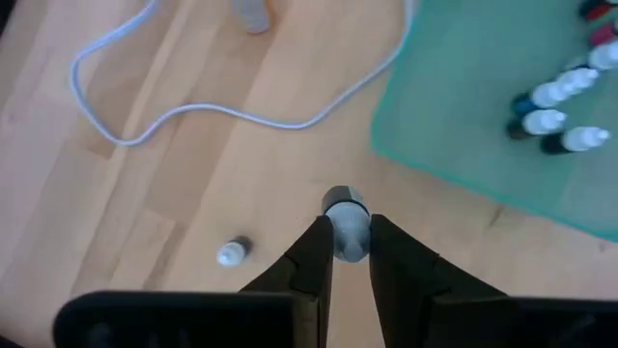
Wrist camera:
Prompt: Estimate the camera's range to the tiny bottle at <233, 252>.
(a) 24.5cm (b) 5.1cm (c) 14.5cm (d) 8.6cm
Response: a

Prompt: Estimate the camera's range to the surface at <441, 212>.
(a) 71.7cm (b) 43.7cm (c) 26.6cm
Response: c

Prompt: Estimate the camera's range to the surface at <587, 95>.
(a) 54.0cm (b) 110.3cm (c) 26.4cm (d) 225.2cm
Response: c

Prompt: Estimate the camera's range to the surface at <16, 91>.
(a) 7.6cm (b) 18.1cm (c) 11.7cm (d) 27.9cm
Response: d

Prompt: Estimate the camera's range to the surface at <236, 201>.
(a) 27.1cm (b) 15.7cm
Response: a

Prompt: Estimate the camera's range to the surface at <576, 111>.
(a) 43.5cm (b) 26.4cm
Response: b

